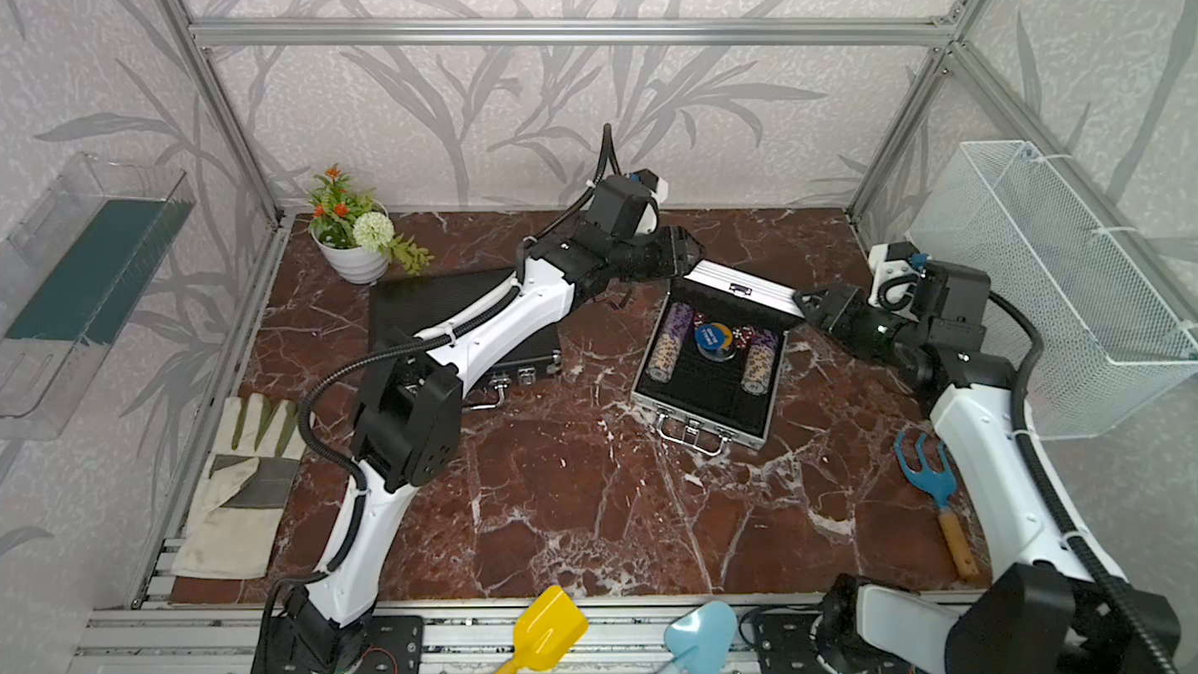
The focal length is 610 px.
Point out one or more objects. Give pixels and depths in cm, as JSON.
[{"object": "yellow toy shovel", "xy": [545, 633], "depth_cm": 76.2}]
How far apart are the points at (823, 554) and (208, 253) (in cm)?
106.2
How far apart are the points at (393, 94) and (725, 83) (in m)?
0.576
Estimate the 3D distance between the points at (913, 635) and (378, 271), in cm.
88.6
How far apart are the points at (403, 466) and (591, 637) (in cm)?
40.3
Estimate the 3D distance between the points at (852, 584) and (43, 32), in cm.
110.0
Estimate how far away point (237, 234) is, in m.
1.155
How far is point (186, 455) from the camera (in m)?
0.963
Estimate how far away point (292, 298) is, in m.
1.102
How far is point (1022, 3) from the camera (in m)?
0.857
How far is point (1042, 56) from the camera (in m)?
0.829
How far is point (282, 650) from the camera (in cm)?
74.3
